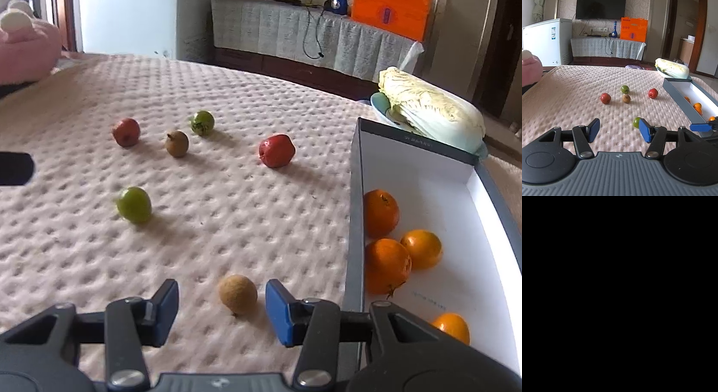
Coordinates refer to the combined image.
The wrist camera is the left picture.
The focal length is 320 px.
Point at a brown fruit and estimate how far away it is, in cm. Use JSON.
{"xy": [239, 293], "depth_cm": 18.7}
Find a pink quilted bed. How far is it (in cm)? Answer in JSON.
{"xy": [45, 245], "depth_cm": 22.7}
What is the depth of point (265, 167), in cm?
32.3
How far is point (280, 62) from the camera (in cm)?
171.0
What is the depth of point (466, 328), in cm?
14.7
